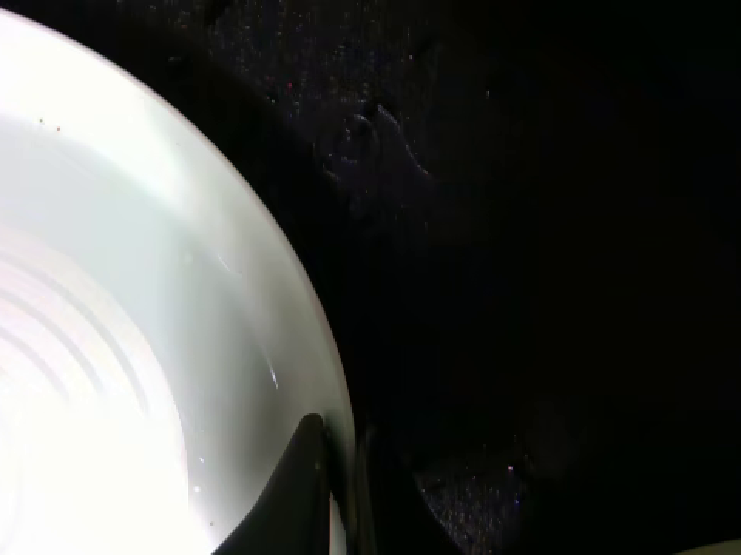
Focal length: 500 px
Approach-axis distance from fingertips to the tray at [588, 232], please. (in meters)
0.028 meters.
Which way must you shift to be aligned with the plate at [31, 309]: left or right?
Left.
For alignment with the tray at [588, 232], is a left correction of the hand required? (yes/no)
No.
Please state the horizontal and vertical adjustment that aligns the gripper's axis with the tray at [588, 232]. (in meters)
Right: 0.053 meters and up: 0.036 meters.
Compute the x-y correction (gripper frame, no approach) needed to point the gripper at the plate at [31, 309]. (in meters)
Left: 0.064 meters and up: 0.022 meters.
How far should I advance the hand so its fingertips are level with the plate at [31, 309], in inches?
0.8 inches.
